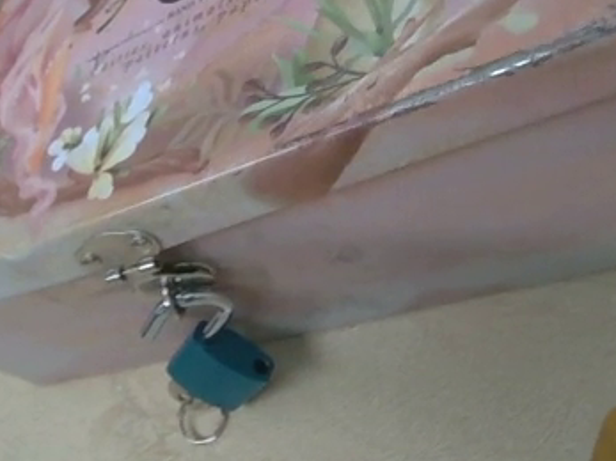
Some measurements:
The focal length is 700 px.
Point (355, 419) and point (430, 146): which of them is farther from the lens?
Answer: point (355, 419)
Given 30 centimetres, is the padlock at (221, 367) nearer the camera than that? (yes/no)
Answer: yes
Please tell me the depth of point (506, 460) as seen from the camera.
Answer: roughly 17.2 centimetres
Point (229, 153) — depth?
Answer: roughly 13.7 centimetres
Say the depth of point (453, 295).
Answer: roughly 19.1 centimetres
